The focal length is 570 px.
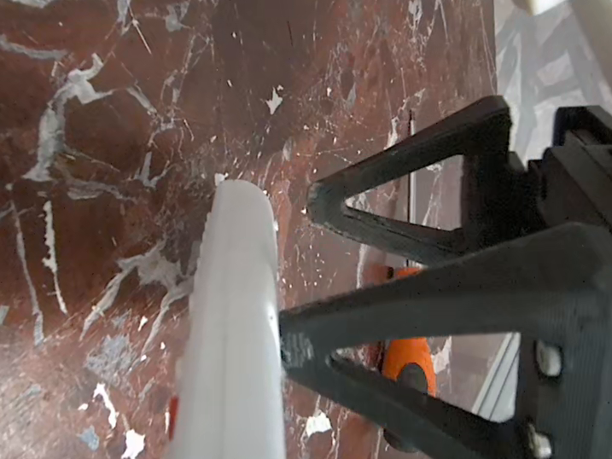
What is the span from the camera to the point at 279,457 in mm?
85

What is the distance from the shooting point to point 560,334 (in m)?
0.13

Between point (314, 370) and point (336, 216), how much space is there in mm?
84

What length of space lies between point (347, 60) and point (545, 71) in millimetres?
408

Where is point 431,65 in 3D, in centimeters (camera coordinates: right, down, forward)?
(8.9, -11.4, 42.9)

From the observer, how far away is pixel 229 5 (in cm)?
22.2

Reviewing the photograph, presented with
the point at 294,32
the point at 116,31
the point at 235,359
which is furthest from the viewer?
the point at 294,32

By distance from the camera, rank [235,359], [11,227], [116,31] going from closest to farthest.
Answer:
[235,359] < [11,227] < [116,31]

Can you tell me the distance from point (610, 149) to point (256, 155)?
0.426 ft

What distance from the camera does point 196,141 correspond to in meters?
0.21

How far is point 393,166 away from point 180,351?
101 mm

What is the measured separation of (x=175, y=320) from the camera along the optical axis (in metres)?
0.21

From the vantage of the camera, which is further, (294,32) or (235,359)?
(294,32)

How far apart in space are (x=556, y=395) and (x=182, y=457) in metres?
0.09

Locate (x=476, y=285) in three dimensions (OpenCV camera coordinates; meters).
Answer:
(0.036, 0.011, 0.132)

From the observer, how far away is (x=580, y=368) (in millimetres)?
127

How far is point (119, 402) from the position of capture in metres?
0.19

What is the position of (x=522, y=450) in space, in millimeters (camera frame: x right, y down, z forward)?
(49, 47, 146)

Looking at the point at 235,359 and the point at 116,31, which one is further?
the point at 116,31

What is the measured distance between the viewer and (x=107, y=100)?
0.17 m

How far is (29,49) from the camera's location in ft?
0.48

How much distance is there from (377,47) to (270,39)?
0.12 m

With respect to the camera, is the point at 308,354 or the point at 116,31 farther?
the point at 116,31
